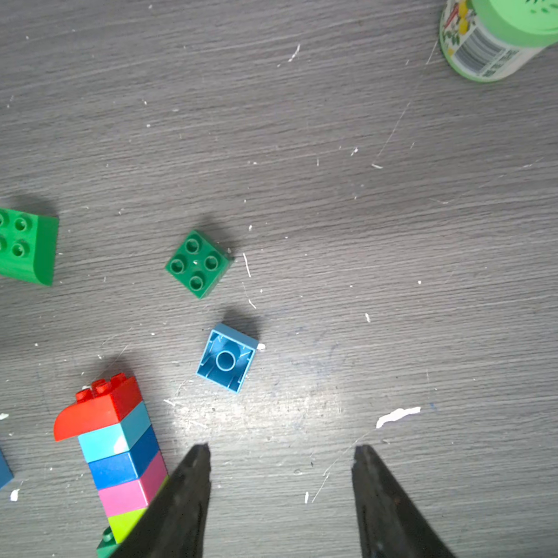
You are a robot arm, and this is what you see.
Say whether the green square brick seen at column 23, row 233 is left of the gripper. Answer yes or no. Yes
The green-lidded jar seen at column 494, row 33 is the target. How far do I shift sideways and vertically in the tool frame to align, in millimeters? right: 108 and up: 124
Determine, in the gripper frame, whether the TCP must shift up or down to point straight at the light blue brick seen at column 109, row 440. down
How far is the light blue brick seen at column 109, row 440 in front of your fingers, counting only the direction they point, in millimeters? 79
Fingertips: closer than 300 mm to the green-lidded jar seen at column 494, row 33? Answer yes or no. Yes
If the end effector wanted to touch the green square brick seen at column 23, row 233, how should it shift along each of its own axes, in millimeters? left: 180, up: 21 and forward: 137
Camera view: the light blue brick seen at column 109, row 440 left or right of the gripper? left
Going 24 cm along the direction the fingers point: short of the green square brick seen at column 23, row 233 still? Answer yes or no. No
